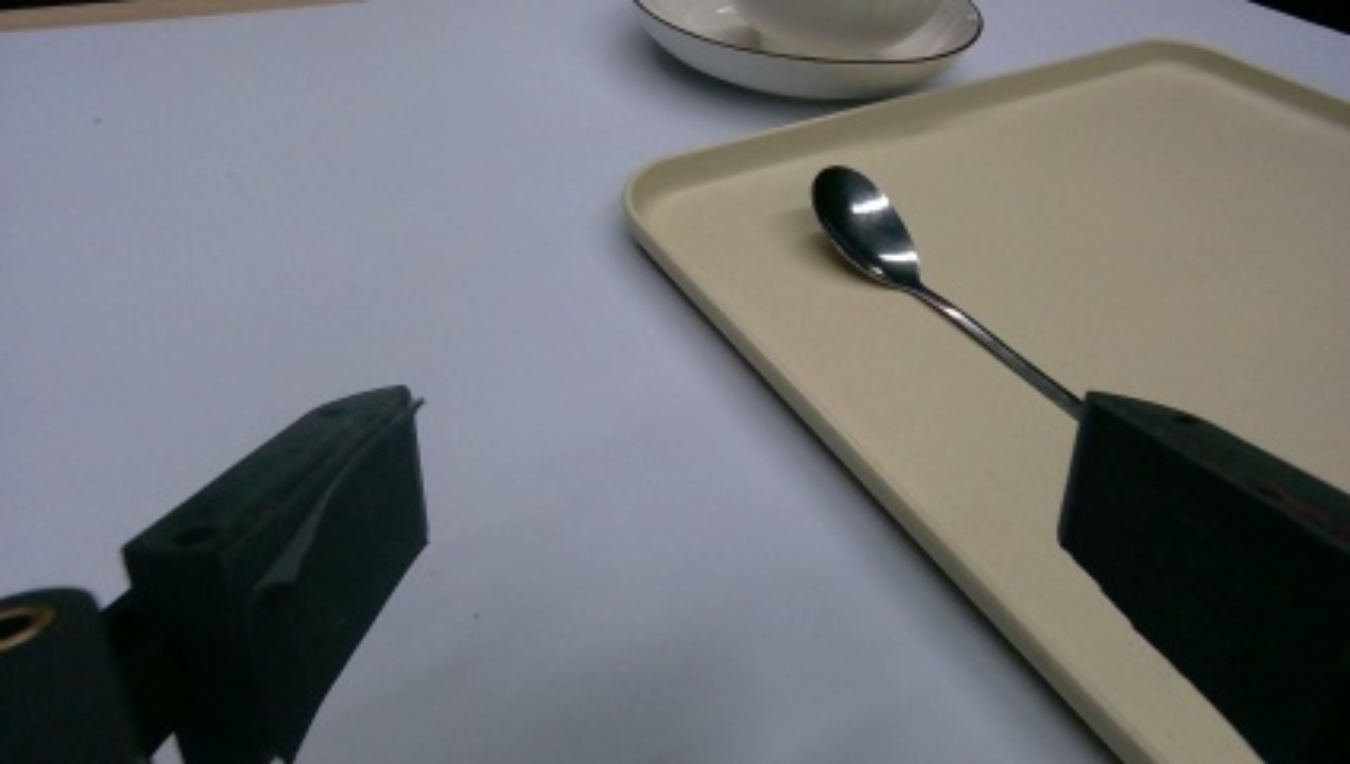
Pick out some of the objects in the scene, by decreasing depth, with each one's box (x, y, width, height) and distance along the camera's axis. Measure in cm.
white saucer: [634, 0, 350, 99]; 30.8 cm
beige tray: [624, 41, 726, 723]; 28.2 cm
metal spoon: [812, 166, 271, 254]; 24.4 cm

